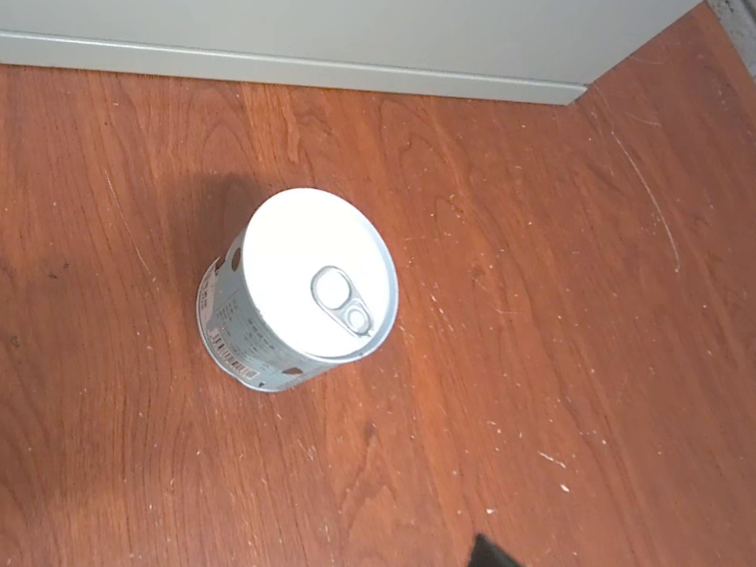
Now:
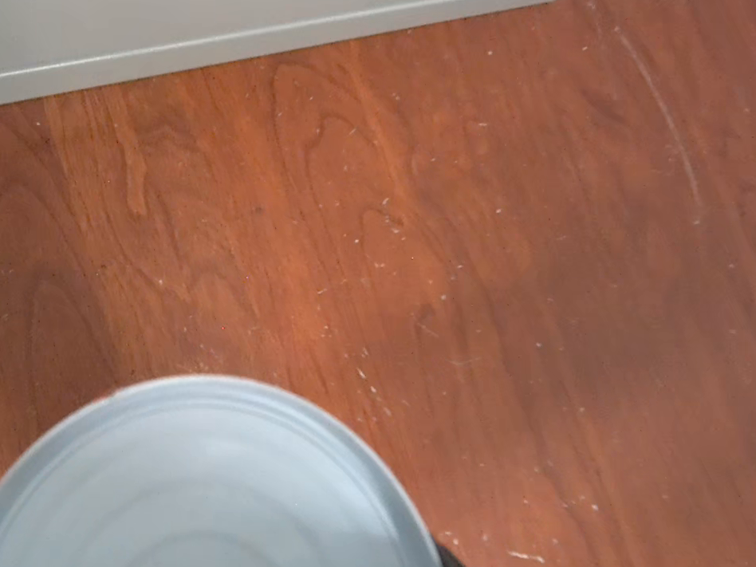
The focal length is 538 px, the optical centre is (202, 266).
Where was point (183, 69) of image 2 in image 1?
[326, 86]
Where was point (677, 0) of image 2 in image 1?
[656, 125]
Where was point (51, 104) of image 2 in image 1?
[246, 86]
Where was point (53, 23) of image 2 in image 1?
[276, 26]
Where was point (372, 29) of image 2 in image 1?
[445, 91]
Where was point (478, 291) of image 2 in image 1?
[515, 269]
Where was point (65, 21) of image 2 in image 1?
[282, 27]
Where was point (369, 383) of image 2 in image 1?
[438, 306]
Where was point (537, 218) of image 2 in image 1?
[557, 235]
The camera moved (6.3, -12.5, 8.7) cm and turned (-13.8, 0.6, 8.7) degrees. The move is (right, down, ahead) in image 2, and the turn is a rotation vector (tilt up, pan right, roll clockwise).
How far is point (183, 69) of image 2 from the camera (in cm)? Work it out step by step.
In image 1: (326, 86)
Lens distortion: small, but non-square pixels can throw off triangulation
Estimated depth ≈ 23.4 cm
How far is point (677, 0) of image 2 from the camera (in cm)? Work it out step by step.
In image 1: (656, 125)
Lens distortion: small, but non-square pixels can throw off triangulation
Estimated depth ≈ 33.5 cm
